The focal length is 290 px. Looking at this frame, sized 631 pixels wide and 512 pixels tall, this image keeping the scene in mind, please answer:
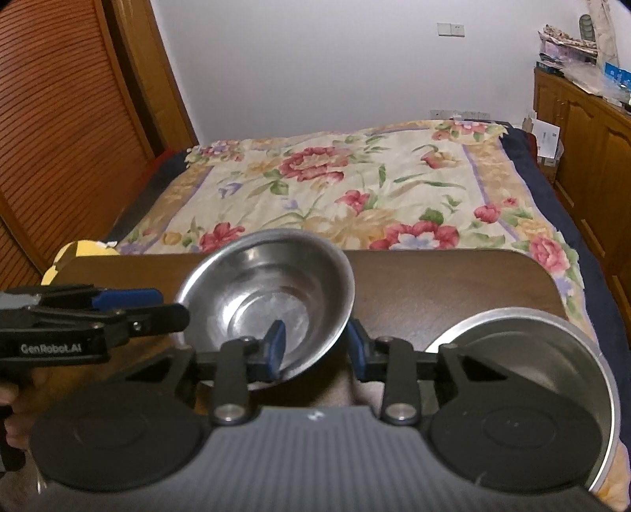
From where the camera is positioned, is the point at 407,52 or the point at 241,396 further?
the point at 407,52

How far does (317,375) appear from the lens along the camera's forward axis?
17.5 centimetres

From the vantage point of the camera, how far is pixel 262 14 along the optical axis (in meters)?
1.320

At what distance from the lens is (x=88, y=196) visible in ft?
2.587

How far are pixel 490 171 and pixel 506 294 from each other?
2.474 ft

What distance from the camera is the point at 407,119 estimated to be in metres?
1.706

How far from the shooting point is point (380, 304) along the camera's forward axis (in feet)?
0.672

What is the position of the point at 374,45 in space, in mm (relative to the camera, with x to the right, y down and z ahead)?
(352, -1298, 1394)

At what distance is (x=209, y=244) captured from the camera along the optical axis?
76.1cm

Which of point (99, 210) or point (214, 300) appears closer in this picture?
point (214, 300)

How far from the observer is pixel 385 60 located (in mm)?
1450

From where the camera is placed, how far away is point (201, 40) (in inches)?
57.86

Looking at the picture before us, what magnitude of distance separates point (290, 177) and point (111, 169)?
0.717m

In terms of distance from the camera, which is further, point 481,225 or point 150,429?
point 481,225

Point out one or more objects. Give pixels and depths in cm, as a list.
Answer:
- shiny steel bowl (272, 299): 19.5 cm

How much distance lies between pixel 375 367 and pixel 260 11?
2.037 meters

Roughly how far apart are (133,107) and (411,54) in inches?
61.14

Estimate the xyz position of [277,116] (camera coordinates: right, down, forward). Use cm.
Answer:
(-27.4, -100.0, 185.8)
